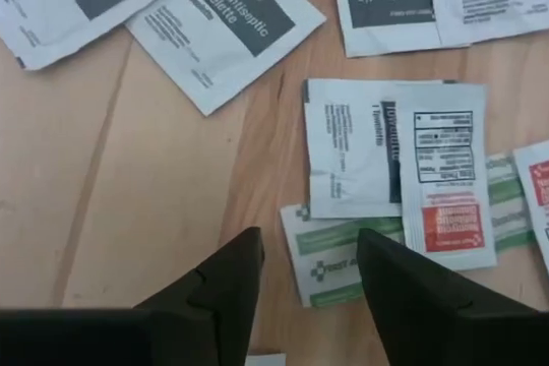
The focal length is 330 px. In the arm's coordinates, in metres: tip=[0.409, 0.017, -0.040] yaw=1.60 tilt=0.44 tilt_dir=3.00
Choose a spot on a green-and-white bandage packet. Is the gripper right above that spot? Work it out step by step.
Green-and-white bandage packet: pixel (321, 239)
Spot straight below the gripper: (310, 239)
Offset right in the image ≈ 0.000 m
Offset up in the image ≈ 0.002 m
Image right, in the arm's axes = (cos(yaw), sin(yaw)) = (cos(1.60), sin(1.60)) = (-0.029, 1.000)
Image up, in the arm's axes = (-sin(yaw), cos(yaw)) = (-1.000, -0.029)
Move = offset right * image right + offset up * image up = 0.000 * (-0.029, 1.000) + 0.002 * (-1.000, -0.029) = (-0.002, 0.000) m
New position = tip + move = (0.409, 0.017) + (-0.002, 0.000) = (0.407, 0.017) m
Length of the move = sqrt((-0.002)^2 + 0.000^2) = 0.002 m
Lined up (within 0.02 m)? 0.002 < 0.02, so yes
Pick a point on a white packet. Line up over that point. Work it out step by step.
White packet: pixel (215, 50)
Spot straight below the gripper: (310, 239)
Offset right in the image ≈ -0.030 m
Offset up in the image ≈ 0.055 m
Image right, in the arm's axes = (cos(yaw), sin(yaw)) = (cos(1.60), sin(1.60)) = (-0.029, 1.000)
Image up, in the arm's axes = (-sin(yaw), cos(yaw)) = (-1.000, -0.029)
Move = offset right * image right + offset up * image up = -0.030 * (-0.029, 1.000) + 0.055 * (-1.000, -0.029) = (-0.054, -0.032) m
New position = tip + move = (0.409, 0.017) + (-0.054, -0.032) = (0.355, -0.015) m
Length of the move = sqrt((-0.054)^2 + (-0.032)^2) = 0.063 m
Lined up before the move (within 0.02 m)? 0.063 >= 0.02, so no
